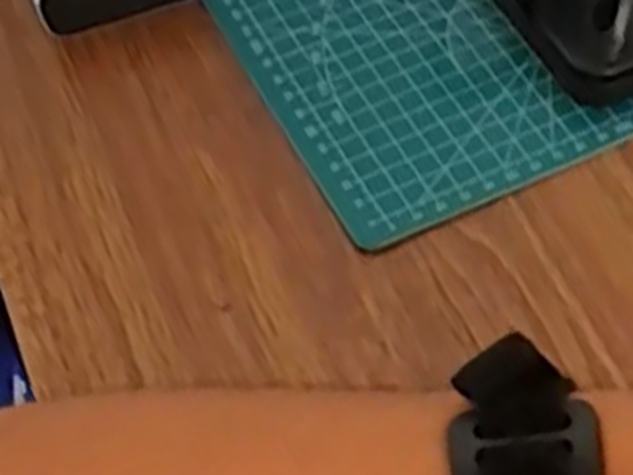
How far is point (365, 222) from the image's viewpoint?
1.323 feet

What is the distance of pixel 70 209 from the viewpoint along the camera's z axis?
0.42 m

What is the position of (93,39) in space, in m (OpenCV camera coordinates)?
(-0.090, -0.081, 0.479)

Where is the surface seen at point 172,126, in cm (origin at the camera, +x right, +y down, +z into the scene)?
(-5.5, -4.3, 45.5)

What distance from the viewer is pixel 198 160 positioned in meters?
0.44

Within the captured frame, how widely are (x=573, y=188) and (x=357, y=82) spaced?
0.10m

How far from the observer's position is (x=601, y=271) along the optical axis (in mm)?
389

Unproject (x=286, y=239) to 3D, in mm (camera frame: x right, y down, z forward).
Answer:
(-10, 1, 402)

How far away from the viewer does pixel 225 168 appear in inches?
17.05

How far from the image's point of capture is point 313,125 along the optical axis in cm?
43.5

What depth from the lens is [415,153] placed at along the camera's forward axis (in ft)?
1.38

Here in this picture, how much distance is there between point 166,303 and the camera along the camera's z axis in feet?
1.32

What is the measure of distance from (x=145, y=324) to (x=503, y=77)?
0.17 m

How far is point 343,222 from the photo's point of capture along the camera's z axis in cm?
40.2
